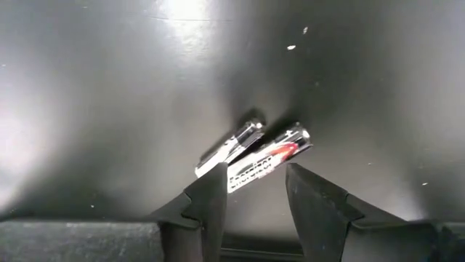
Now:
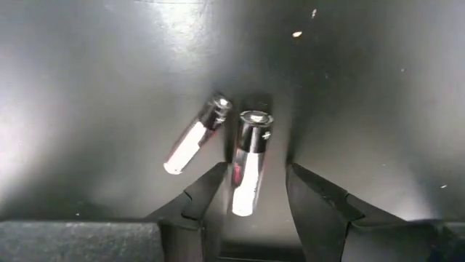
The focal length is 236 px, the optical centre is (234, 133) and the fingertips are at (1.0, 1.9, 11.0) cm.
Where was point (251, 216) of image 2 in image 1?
[252, 211]
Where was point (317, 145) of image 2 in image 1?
[312, 146]
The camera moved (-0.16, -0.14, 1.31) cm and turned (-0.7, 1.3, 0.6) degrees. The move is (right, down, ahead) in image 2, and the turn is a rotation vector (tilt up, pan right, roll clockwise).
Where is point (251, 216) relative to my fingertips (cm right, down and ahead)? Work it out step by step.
Same point in image 1: (252, 211)
Lens distortion: small
Without the rotation = (252, 211) rotated by (0.7, -1.3, -0.6) degrees = (247, 208)
Disparity in y = 208 − 216 = -8 px, too small to triangulate
Estimated depth ≈ 14.2 cm
Right of the camera = (x − centre x) × depth ÷ focal length = (251 − 234) × 14.2 ÷ 236 = 1.0 cm
Down from the camera = (y − centre y) × depth ÷ focal length = (216 − 133) × 14.2 ÷ 236 = 5.0 cm
Offset = (right, down, depth) − fingertips = (1.0, 5.0, 14.2) − (1.0, 1.9, 11.0) = (0.0, 3.1, 3.2) cm
Would closing now pinch that exact spot? no
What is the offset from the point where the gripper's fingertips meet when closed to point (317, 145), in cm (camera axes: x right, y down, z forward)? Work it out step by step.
Same point in image 1: (312, 146)
Lens distortion: small, but the point shifts too little to triangulate reliably
Estimated depth ≈ 11.0 cm
Right of the camera = (x − centre x) × depth ÷ focal length = (317 − 234) × 11.0 ÷ 236 = 3.9 cm
Down from the camera = (y − centre y) × depth ÷ focal length = (145 − 133) × 11.0 ÷ 236 = 0.6 cm
Offset = (right, down, depth) − fingertips = (3.9, 0.6, 11.0) − (1.0, 1.9, 11.0) = (2.9, -1.3, 0.0) cm
Would closing now pinch that exact spot? maybe
